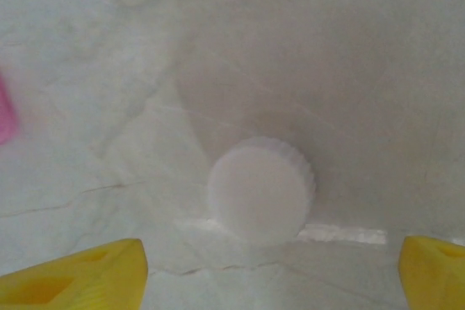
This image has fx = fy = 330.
The breadth of the white cap is about 3.9 cm.
